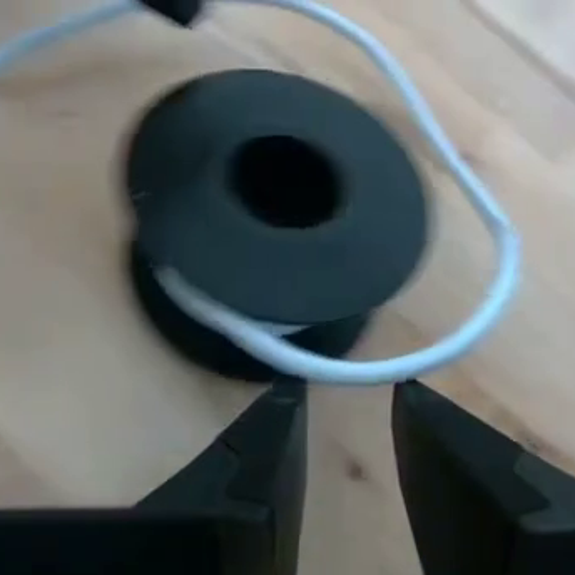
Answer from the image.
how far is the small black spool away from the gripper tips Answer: That's about 51 mm.
